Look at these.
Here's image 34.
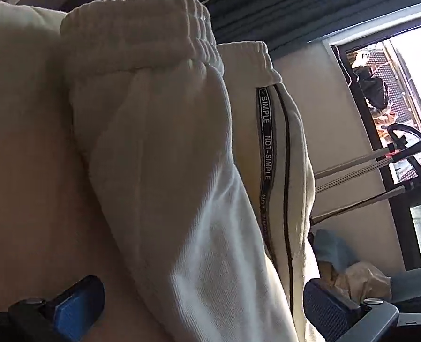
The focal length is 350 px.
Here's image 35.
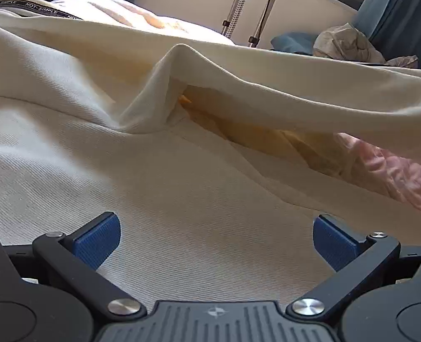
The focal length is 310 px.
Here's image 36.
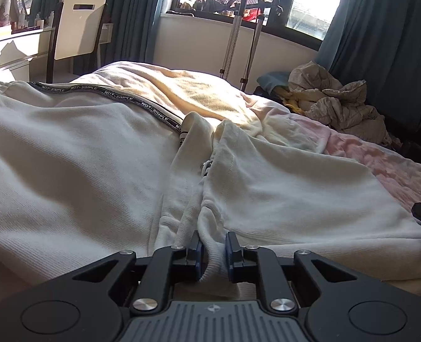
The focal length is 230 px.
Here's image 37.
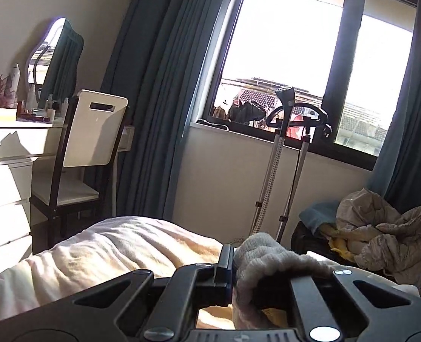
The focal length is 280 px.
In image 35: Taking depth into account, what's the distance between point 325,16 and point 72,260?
1.71 metres

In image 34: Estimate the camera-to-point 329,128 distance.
1.55 metres

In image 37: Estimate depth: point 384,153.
1.40 metres

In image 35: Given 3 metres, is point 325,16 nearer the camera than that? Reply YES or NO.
YES

